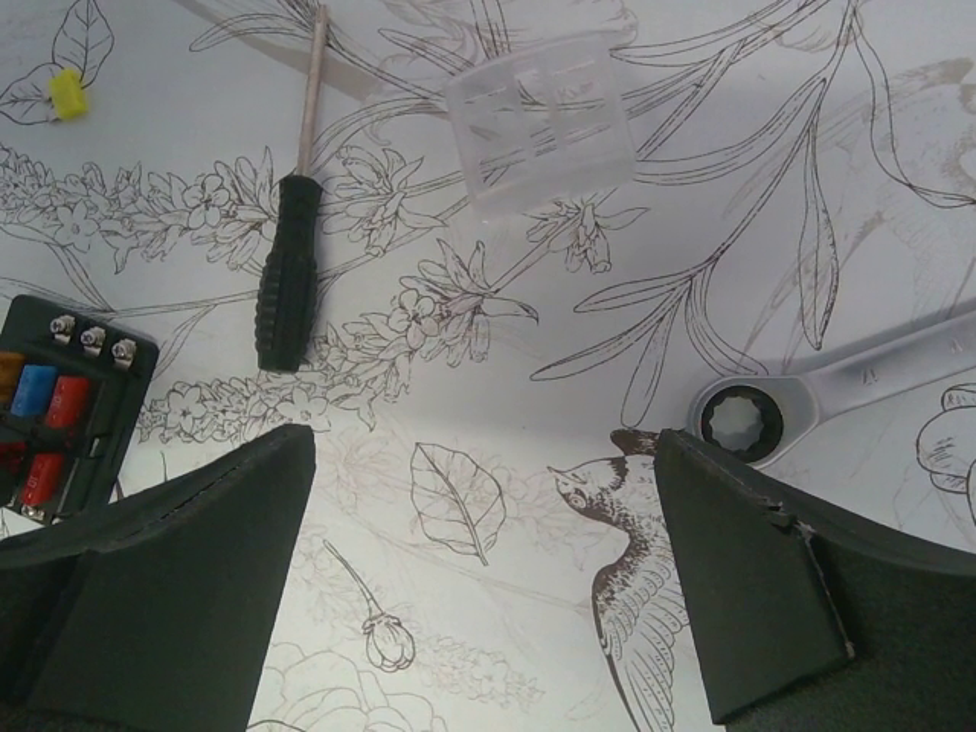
Prompt: In image terms, is the yellow fuse located at (69, 102) left of the end effector? Return a boolean.
Response: True

Prompt: Side offset from my fingertips to the screwdriver located at (290, 278)? No need to be exact.
Response: Taken left-right from the claw, the screwdriver located at (290, 278) is located 7 cm left.

Prompt: What's the forward offset of the screwdriver located at (290, 278) from the fingertips along the tool axis? No need to be exact.
Response: Projected onto the approach axis, the distance from the fingertips to the screwdriver located at (290, 278) comes to 8 cm.

Prompt: how far do the fingers have to go forward to get to the yellow fuse located at (69, 102)
No need to be exact.
Response: Looking down the gripper's axis, the fingertips are behind the yellow fuse located at (69, 102) by 17 cm.

